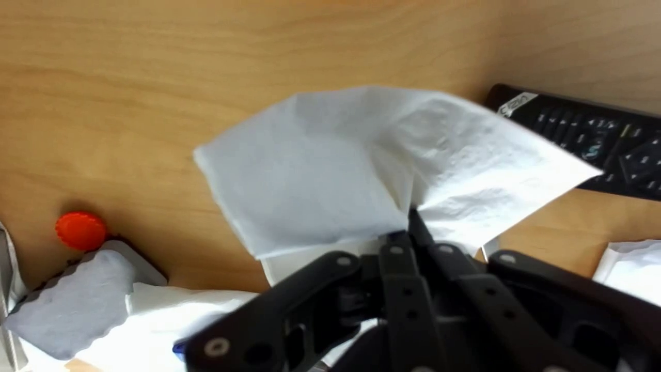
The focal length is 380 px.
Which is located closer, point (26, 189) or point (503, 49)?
point (503, 49)

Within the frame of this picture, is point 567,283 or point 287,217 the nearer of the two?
point 567,283

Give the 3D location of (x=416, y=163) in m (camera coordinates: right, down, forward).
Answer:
(0.034, -0.010, 0.154)

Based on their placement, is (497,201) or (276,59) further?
(276,59)

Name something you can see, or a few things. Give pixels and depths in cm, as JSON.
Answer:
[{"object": "paper towel", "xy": [305, 170], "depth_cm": 15.6}, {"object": "remote", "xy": [620, 148], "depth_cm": 23.9}]

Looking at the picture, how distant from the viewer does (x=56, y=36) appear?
0.211 meters

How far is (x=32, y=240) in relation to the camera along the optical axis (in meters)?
0.273

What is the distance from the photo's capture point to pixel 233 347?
0.085 metres

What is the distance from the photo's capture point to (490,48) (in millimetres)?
229

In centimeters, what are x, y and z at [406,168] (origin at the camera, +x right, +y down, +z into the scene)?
(3.0, -0.8, 15.4)

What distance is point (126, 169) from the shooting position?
25.3 cm

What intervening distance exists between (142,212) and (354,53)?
0.599 feet

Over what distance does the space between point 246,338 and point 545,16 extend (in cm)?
23.9

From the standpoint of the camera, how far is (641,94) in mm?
250

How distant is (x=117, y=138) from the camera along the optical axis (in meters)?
0.242

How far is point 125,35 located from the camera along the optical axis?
0.699 feet

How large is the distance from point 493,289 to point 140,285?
254 mm

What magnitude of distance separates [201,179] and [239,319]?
183 mm
